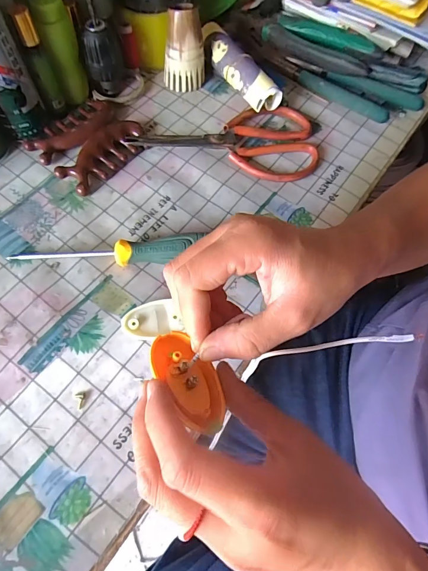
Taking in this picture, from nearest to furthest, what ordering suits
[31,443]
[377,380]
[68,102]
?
[31,443], [377,380], [68,102]

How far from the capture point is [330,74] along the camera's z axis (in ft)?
1.36

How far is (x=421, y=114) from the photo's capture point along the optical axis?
413 mm

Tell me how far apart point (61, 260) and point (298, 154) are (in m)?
0.27

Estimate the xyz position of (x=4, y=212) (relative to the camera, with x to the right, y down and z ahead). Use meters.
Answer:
(-0.204, -0.071, 0.324)

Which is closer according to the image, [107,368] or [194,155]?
[107,368]

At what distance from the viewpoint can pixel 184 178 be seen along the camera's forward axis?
1.162ft

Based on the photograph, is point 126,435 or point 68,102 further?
point 68,102

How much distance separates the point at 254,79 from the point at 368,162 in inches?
6.10

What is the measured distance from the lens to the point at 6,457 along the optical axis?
23.9 cm

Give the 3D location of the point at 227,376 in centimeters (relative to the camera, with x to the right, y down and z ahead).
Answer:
(0.7, 5.1, 18.8)

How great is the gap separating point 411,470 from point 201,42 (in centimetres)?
47.7

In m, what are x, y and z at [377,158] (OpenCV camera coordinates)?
(0.183, -0.142, 0.379)

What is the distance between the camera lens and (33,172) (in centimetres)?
34.5

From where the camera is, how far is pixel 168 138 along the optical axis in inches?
14.18

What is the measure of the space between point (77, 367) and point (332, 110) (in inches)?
15.71

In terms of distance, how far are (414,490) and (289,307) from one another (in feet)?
0.78

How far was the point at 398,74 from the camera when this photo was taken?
378 mm

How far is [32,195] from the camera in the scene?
0.34 meters

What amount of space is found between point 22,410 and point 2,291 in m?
0.10

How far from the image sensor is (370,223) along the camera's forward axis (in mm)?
222

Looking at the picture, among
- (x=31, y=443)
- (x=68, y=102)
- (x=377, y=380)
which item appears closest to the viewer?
(x=31, y=443)

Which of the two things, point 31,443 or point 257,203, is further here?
point 257,203
